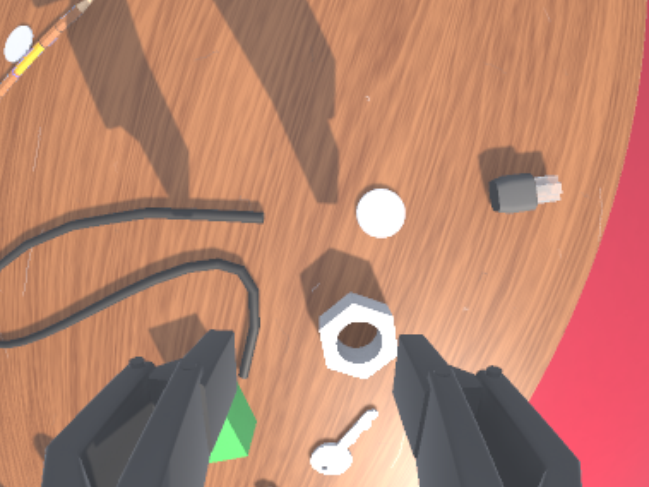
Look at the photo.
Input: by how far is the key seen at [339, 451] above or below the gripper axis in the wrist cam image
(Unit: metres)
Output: down: 0.080 meters
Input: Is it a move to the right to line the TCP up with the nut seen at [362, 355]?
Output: yes
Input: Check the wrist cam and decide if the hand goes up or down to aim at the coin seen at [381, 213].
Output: up
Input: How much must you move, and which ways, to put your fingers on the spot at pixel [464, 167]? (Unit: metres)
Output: right: 0.067 meters, then up: 0.070 meters, then forward: 0.050 meters
